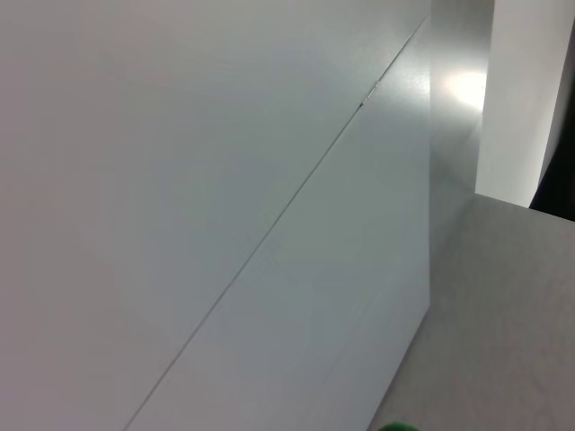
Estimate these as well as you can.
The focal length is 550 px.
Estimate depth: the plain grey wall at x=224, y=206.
That's 47.4 cm.
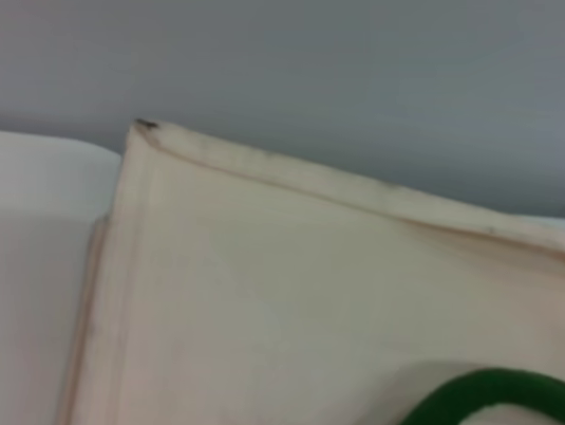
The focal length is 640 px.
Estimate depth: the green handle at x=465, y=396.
That's 41.0 cm.
